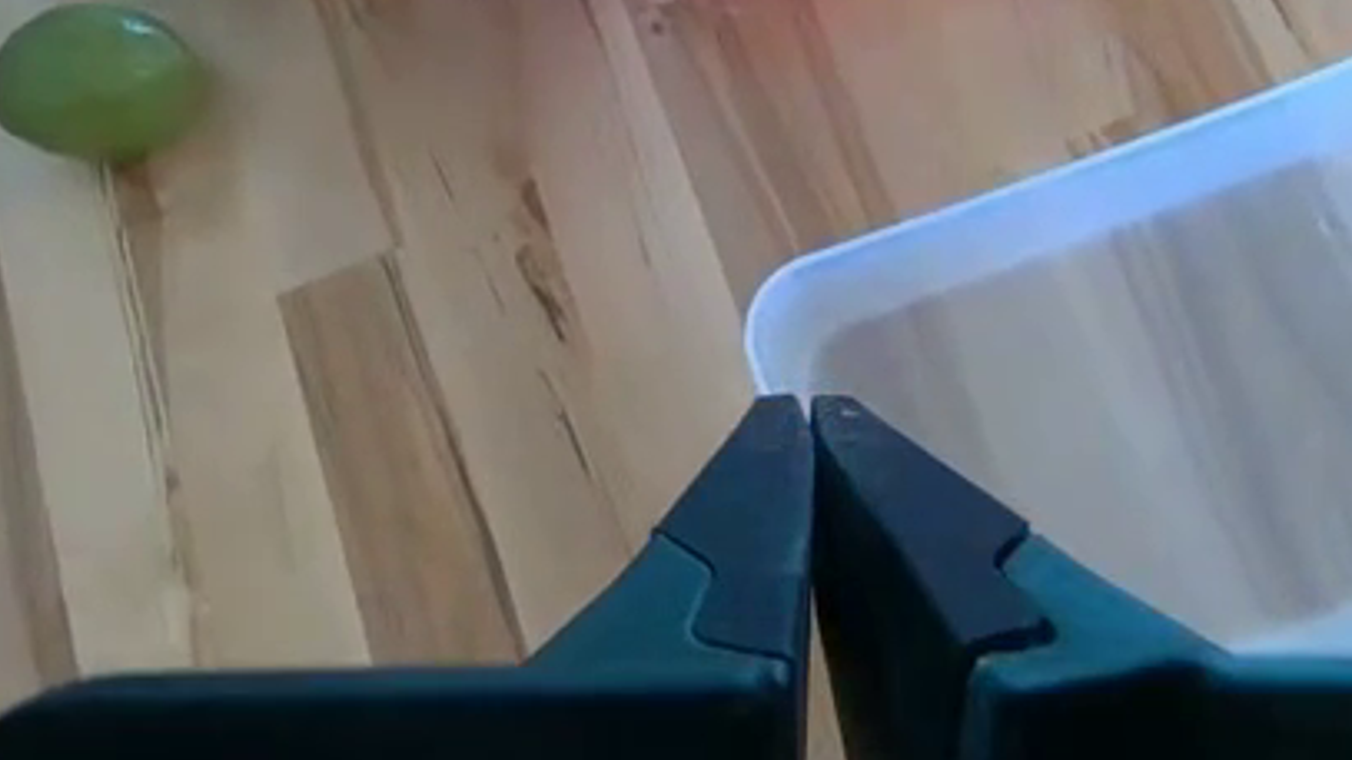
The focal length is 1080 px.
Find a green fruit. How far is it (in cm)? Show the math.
Location: (97, 77)
Opposite edges: (88, 159), (109, 7)
Size in pixels = sqrt((109 - 88)**2 + (159 - 7)**2) = 153 px
Physical size ~ 4.6 cm
Depth = focal length * physical size / size in pixels = 1080 * 4.6 / 153 = 32.5 cm
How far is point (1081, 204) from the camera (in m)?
0.303
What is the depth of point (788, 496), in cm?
8.0
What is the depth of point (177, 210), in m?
0.342
